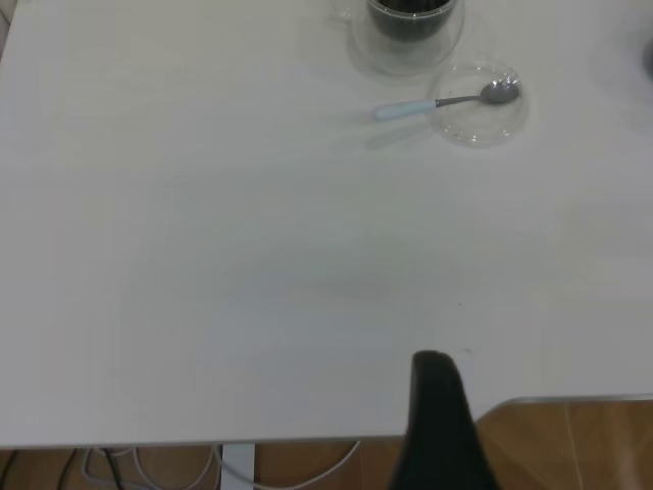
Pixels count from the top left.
Along the camera's viewing axis, the spoon seen at (438, 103) is 568 millimeters out.
The distance from the point at (254, 261) to the coffee cup seen at (408, 31) is 232 millimeters.
Seen from the camera, the point at (445, 50) lies at a depth of 594 millimeters.
distance from the point at (554, 346) to the point at (445, 50) is roughly 295 millimeters
Measured from the camera, the coffee cup seen at (408, 31) is 526 millimeters away.
Out of the point at (202, 82) and the point at (254, 261), closest to the camera is the point at (254, 261).
